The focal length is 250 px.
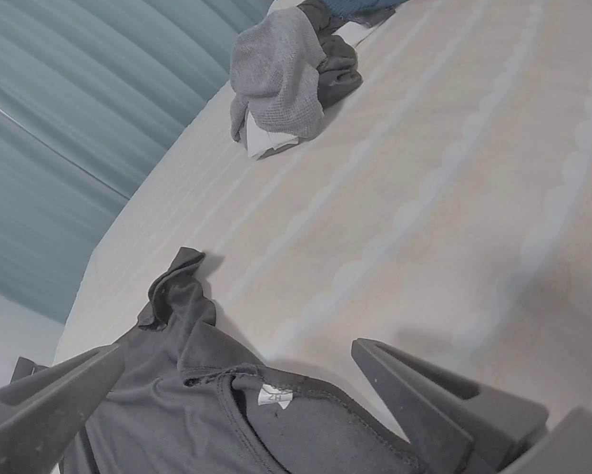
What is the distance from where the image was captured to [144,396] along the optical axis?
0.20 meters

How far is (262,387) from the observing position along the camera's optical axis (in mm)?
138

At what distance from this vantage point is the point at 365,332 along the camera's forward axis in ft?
0.47

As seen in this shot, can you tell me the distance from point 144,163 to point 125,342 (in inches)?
51.14

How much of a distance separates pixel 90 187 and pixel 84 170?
120 mm

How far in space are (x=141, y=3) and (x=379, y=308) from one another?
5.244 feet

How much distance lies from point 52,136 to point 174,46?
2.923 feet

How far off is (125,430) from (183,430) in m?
0.12

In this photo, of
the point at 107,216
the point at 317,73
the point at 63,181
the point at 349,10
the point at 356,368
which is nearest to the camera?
the point at 356,368

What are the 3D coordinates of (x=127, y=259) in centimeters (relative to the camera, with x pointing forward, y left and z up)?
(51.6, 41.2, -6.2)

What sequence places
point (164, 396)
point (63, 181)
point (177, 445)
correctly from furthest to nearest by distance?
point (63, 181) > point (164, 396) > point (177, 445)

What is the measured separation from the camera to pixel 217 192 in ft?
1.20

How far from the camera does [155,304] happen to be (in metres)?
0.24

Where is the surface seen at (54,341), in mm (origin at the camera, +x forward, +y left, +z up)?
(1476, 2147, -1042)

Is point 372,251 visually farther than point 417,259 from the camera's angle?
Yes

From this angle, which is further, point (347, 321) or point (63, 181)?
point (63, 181)

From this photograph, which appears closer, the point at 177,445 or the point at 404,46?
the point at 177,445

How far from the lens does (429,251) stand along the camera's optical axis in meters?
0.14

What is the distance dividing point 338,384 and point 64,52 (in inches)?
66.69

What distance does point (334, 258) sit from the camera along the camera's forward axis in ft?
0.60

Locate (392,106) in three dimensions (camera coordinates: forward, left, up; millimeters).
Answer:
(223, -99, 123)

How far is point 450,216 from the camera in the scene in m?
0.14

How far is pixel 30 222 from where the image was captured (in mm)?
1057
